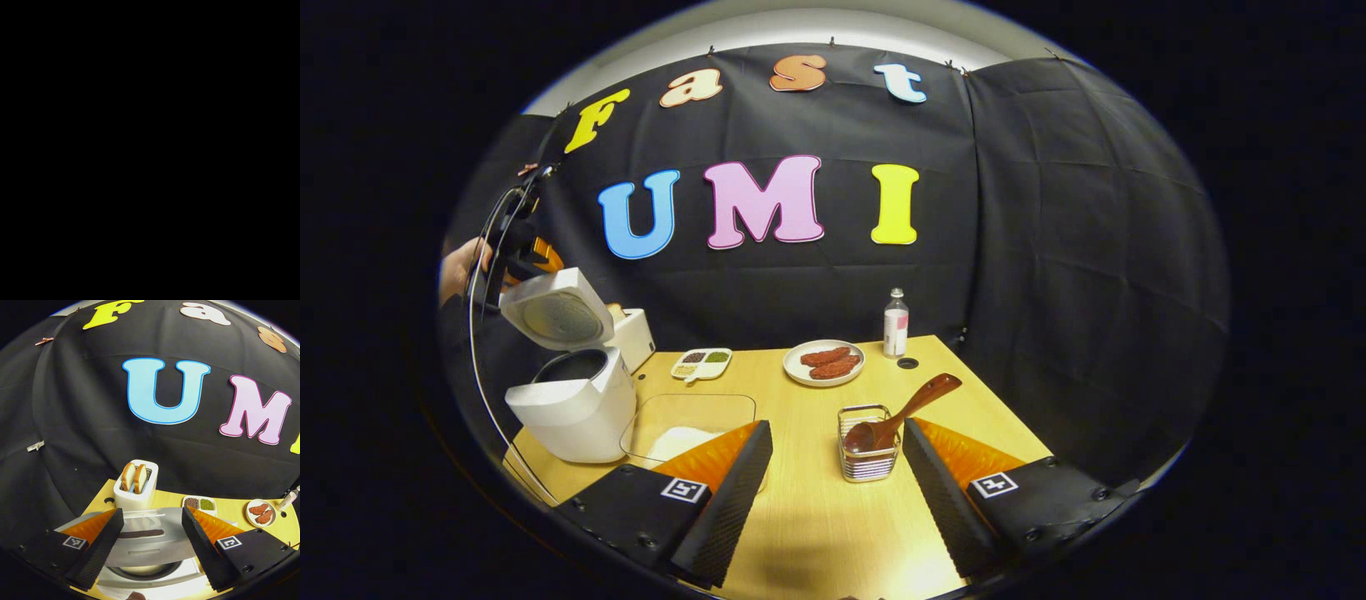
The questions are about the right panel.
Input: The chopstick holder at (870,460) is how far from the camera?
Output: 0.290 metres
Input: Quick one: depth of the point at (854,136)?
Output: 0.711 metres
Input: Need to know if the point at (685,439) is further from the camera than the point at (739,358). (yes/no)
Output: no
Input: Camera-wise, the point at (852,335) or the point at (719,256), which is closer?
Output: the point at (719,256)
